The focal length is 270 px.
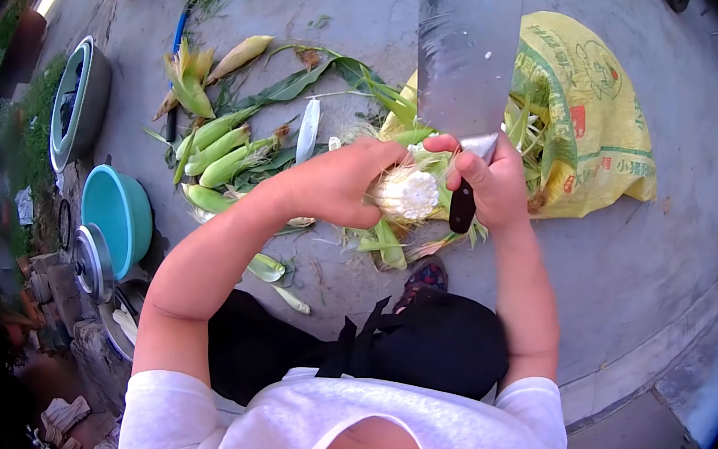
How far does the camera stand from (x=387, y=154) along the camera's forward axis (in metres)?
0.241

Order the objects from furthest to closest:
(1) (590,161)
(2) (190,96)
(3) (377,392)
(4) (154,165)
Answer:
(4) (154,165) → (2) (190,96) → (1) (590,161) → (3) (377,392)

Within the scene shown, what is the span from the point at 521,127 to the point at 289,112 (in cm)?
51.1

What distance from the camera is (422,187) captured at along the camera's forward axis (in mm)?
223

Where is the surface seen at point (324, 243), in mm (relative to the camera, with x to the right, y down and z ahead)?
(-82, 47, 649)

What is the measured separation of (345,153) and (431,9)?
0.510 ft

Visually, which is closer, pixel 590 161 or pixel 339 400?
pixel 339 400

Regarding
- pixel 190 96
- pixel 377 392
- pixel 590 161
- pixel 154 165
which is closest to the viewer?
pixel 377 392

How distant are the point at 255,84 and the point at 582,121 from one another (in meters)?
0.764

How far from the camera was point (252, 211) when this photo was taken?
0.231m

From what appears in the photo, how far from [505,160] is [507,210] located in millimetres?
47

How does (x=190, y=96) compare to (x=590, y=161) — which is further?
(x=190, y=96)

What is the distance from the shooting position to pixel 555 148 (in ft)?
1.217

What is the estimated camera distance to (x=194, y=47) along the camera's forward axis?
1.954 ft

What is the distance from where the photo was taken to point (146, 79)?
0.636 m

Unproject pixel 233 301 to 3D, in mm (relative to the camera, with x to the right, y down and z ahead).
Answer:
(-251, 155, 489)

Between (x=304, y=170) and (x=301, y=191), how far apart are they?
0.021 metres

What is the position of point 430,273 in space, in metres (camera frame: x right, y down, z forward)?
(0.161, 0.111, 0.595)

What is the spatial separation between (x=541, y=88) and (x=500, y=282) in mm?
353

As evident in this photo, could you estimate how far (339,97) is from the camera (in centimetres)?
58.9

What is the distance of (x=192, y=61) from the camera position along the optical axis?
0.512 meters

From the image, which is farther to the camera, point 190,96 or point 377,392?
point 190,96

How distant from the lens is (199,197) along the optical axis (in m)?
0.614
